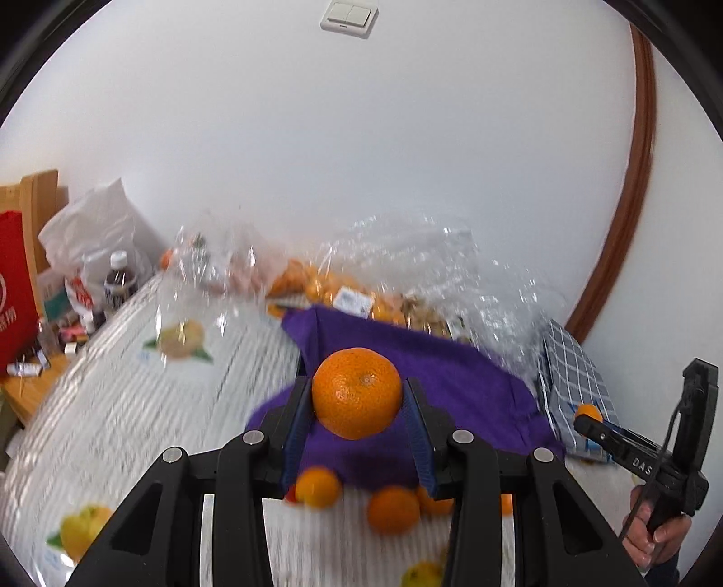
**Depth estimate for the round mandarin at (350, 407), please. [mm]**
about 103 mm

**I'd like the distance from the camera to the point at (246, 107). [mm]**
about 363 mm

**Which is nearer in depth, the point at (345, 284) or the point at (310, 449)?**
the point at (310, 449)

**Could you check if the purple cloth at (452, 366) is closer to the camera than 200 mm?**
nope

**Need to know if the point at (244, 253) is further from the camera than the point at (443, 298).**
nope

**How far is the point at (278, 467) from where the picture was taken in mm?**
about 70 mm

**Find the distance between the point at (123, 297) and the camera. [mm]**
about 313 mm

